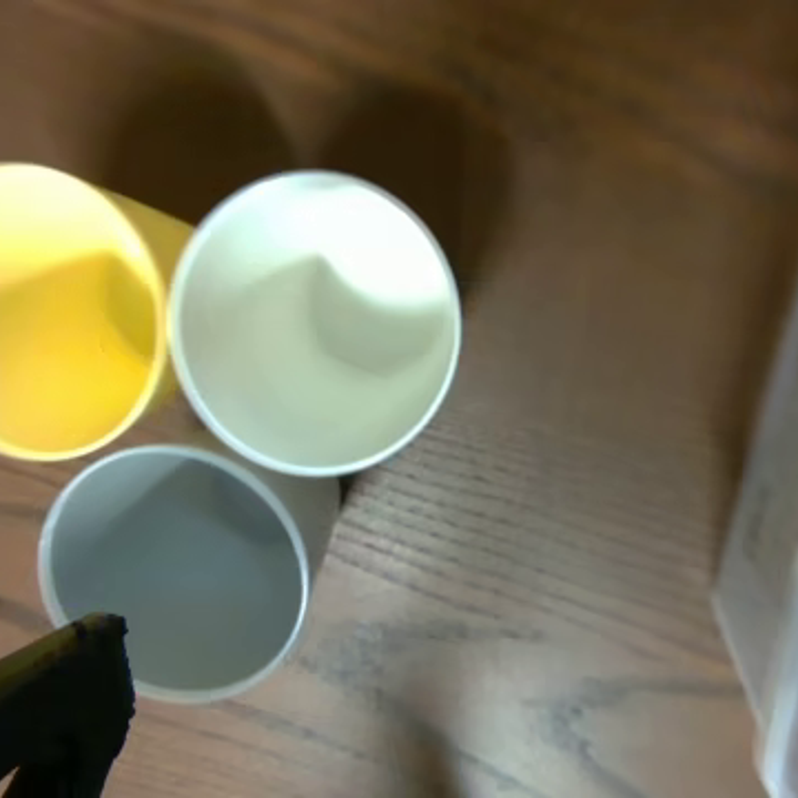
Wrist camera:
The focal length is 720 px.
Looking at this frame, should the TCP go left to align with the yellow bowl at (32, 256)?
Answer:
Yes.
With 7.6 cm more along my pointing direction, would I still be short of the yellow bowl?
Answer:
Yes.
Is the yellow bowl higher or lower than the gripper's aim point in the wrist camera, and by what distance? In cm, please.
Answer:
1.4 cm up.
